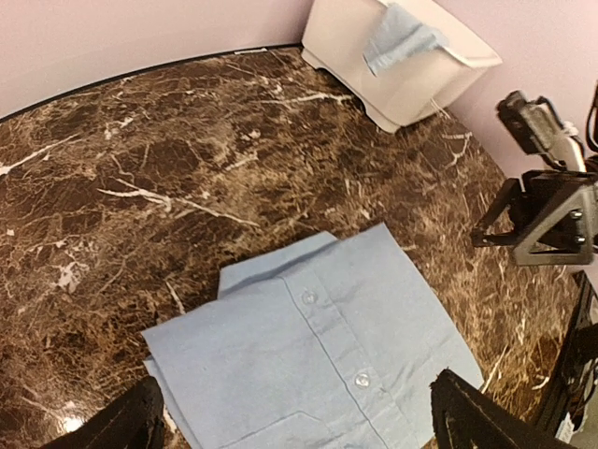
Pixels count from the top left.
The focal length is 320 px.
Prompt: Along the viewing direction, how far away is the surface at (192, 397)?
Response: 20.7 cm.

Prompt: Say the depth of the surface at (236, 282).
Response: 27.0 cm.

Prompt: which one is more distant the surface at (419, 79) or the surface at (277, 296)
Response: The surface at (419, 79).

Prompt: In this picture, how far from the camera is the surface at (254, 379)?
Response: 22.5 cm.

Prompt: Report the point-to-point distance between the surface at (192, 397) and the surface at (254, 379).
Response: 4.9 cm.

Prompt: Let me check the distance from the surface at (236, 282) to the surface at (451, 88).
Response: 44.4 cm.

